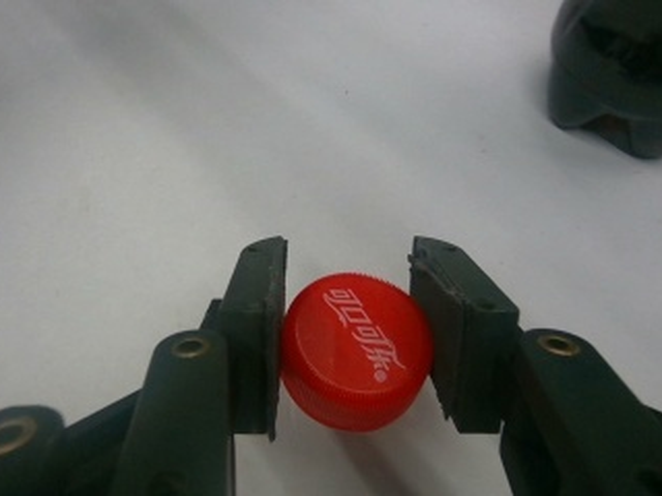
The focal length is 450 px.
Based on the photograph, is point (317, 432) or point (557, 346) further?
point (317, 432)

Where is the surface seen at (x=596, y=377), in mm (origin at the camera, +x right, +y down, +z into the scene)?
(36, 18, 63)

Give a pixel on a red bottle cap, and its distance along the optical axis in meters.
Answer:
(354, 348), 0.081 meters

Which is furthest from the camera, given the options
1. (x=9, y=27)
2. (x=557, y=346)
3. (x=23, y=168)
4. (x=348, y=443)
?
(x=9, y=27)

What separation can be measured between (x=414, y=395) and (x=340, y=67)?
5.32 inches

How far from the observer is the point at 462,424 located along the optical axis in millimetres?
78

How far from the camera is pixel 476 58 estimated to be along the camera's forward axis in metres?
0.172

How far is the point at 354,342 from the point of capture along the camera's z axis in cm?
8.2

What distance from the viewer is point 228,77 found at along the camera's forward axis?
0.575 ft

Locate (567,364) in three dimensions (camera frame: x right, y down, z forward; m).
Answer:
(0.033, 0.017, 0.065)

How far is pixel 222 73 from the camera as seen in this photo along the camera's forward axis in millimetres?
176

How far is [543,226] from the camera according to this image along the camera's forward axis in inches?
5.32

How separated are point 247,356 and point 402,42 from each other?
151 millimetres

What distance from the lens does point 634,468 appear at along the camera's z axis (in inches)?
1.90

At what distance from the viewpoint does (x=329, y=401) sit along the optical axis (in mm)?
77

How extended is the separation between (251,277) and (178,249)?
0.063 m

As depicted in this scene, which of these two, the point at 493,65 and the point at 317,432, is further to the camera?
the point at 493,65

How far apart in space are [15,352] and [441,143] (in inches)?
5.72
